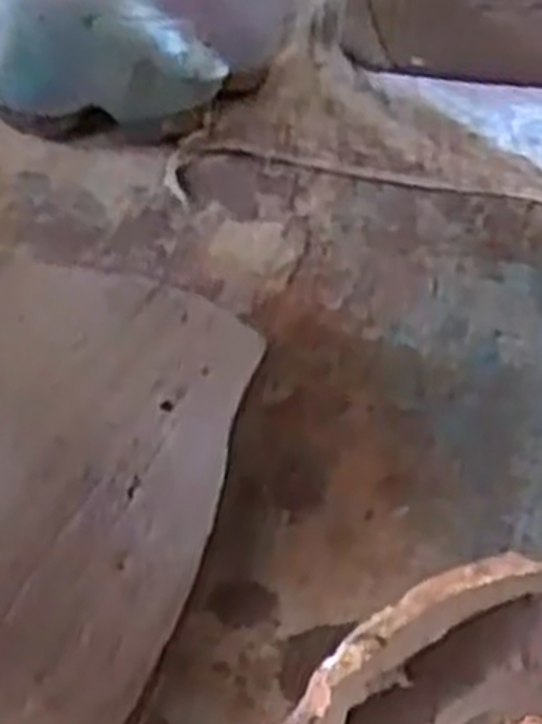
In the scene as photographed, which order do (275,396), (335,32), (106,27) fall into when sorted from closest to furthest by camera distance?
(275,396) < (106,27) < (335,32)

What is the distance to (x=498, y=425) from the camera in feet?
2.09

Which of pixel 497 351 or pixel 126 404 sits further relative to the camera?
pixel 497 351

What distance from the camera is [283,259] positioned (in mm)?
726

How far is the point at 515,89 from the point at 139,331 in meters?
0.38

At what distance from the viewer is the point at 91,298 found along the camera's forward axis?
585 mm

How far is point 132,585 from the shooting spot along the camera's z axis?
0.50m

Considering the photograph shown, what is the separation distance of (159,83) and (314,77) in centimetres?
13.7

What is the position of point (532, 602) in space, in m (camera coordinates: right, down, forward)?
(0.111, 0.102, 0.487)

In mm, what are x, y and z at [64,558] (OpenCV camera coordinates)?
(-87, 83, 502)

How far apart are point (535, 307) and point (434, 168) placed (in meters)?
0.14

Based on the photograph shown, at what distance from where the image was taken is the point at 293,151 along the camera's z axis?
2.582 ft

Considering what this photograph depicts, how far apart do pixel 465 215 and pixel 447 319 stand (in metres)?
0.10

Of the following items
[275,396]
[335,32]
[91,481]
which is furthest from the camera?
[335,32]

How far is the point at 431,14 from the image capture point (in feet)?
2.67

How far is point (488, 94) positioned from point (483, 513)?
1.113 feet

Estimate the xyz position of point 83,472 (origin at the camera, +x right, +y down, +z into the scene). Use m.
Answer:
(-0.082, 0.049, 0.523)

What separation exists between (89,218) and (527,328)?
276 mm

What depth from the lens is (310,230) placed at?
746 millimetres

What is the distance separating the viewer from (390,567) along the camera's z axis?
22.42 inches

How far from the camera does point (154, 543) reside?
51.4cm

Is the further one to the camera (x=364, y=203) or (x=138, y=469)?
(x=364, y=203)

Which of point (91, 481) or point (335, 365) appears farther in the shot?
point (335, 365)
